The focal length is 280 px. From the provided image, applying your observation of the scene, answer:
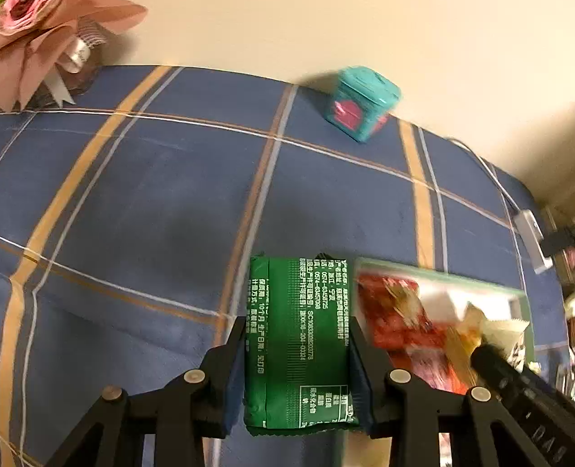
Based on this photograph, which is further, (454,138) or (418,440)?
(454,138)

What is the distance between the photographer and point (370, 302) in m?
0.24

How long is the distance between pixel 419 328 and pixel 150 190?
0.29 m

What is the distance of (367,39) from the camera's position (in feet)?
1.11

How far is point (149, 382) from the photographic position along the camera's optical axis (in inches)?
7.22

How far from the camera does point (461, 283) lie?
0.27 metres

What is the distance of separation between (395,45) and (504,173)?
38.1 cm

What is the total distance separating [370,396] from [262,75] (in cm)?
47.2

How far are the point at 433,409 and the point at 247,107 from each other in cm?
39.3

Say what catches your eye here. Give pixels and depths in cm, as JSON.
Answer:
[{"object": "green packet", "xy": [297, 341], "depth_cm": 9.8}]

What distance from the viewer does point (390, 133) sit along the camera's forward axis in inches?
16.17

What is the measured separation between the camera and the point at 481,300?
0.956 ft

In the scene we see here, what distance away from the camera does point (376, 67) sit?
1.241ft

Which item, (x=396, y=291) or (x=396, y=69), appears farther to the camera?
(x=396, y=69)

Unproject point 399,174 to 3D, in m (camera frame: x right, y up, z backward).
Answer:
(0.155, 0.085, -0.362)

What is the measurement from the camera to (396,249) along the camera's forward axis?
298 mm

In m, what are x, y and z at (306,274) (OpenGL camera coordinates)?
(0.007, -0.016, -0.108)

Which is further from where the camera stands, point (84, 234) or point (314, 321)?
point (84, 234)
